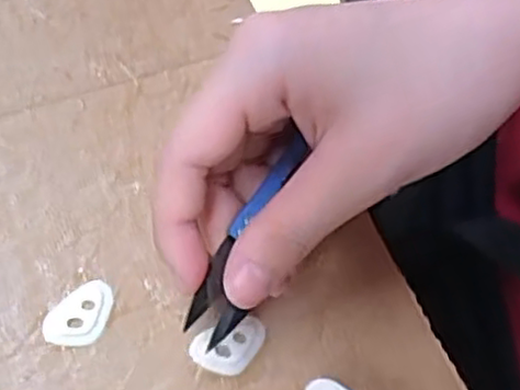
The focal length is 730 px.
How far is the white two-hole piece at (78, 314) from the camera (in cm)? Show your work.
Opposite edges: (47, 343), (111, 287)
Real span ≈ 2.8 cm
Apparent span = sqrt((111 - 47)^2 + (343 - 287)^2) = 85 px
Distance = focal length * real span / apparent span = 730 * 2.8 / 85 = 24.0 cm
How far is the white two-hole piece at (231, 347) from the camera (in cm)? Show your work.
Opposite edges: (188, 347), (262, 347)
Real span ≈ 2.5 cm
Apparent span = 262 - 188 = 74 px
Distance = focal length * real span / apparent span = 730 * 2.5 / 74 = 24.7 cm
